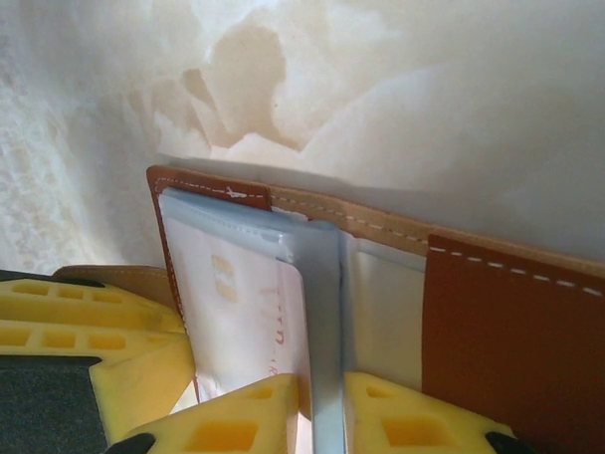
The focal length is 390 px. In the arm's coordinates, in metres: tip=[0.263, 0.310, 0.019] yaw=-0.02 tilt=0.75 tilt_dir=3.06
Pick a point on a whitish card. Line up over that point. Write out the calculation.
Whitish card: at (249, 319)
Going straight down, the gripper lands at: (321, 391)
Offset right in the image ≈ -0.019 m
Offset up in the image ≈ 0.015 m
Image right, in the arm's axes = (cos(yaw), sin(yaw)) = (cos(-0.02), sin(-0.02)) = (1.000, -0.020)
Image up, in the arm's axes = (-sin(yaw), cos(yaw)) = (0.020, 1.000)
Move = offset right · image right + offset up · image up = -0.019 · (1.000, -0.020) + 0.015 · (0.020, 1.000) = (-0.019, 0.015) m
Goal = tip + move = (0.263, 0.310) + (-0.019, 0.015) = (0.244, 0.325) m
Distance to move = √((-0.019)² + 0.015²) = 0.024 m
Lined up before moving (within 0.02 m)? 0.024 ≥ 0.02, so no
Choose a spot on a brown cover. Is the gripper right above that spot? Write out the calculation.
Brown cover: at (527, 340)
Going straight down, the gripper lands at: (321, 391)
Offset right in the image ≈ 0.039 m
Offset up in the image ≈ 0.032 m
Image right, in the arm's axes = (cos(yaw), sin(yaw)) = (cos(-0.02), sin(-0.02)) = (1.000, -0.020)
Image up, in the arm's axes = (-sin(yaw), cos(yaw)) = (0.020, 1.000)
Move = offset right · image right + offset up · image up = 0.039 · (1.000, -0.020) + 0.032 · (0.020, 1.000) = (0.040, 0.031) m
Goal = tip + move = (0.263, 0.310) + (0.040, 0.031) = (0.303, 0.341) m
Distance to move = √(0.040² + 0.031²) = 0.051 m
Lined up (within 0.02 m)? 0.051 ≥ 0.02, so no
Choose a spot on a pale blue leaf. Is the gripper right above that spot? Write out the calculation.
Pale blue leaf: at (329, 299)
Going straight down, the gripper lands at: (321, 391)
Offset right in the image ≈ 0.001 m
Offset up in the image ≈ 0.025 m
Image right, in the arm's axes = (cos(yaw), sin(yaw)) = (cos(-0.02), sin(-0.02)) = (1.000, -0.020)
Image up, in the arm's axes = (-sin(yaw), cos(yaw)) = (0.020, 1.000)
Move = offset right · image right + offset up · image up = 0.001 · (1.000, -0.020) + 0.025 · (0.020, 1.000) = (0.002, 0.025) m
Goal = tip + move = (0.263, 0.310) + (0.002, 0.025) = (0.265, 0.335) m
Distance to move = √(0.002² + 0.025²) = 0.025 m
Lined up (within 0.02 m)? 0.025 ≥ 0.02, so no
